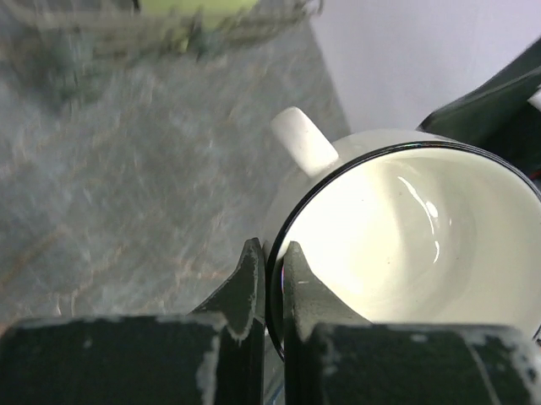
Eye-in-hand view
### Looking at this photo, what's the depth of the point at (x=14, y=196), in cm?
22.9

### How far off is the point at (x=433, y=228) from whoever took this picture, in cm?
15.4

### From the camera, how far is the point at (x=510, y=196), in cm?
12.7

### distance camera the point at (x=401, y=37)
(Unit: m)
0.643

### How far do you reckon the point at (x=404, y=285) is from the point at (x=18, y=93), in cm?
26.4

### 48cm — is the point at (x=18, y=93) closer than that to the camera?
Yes

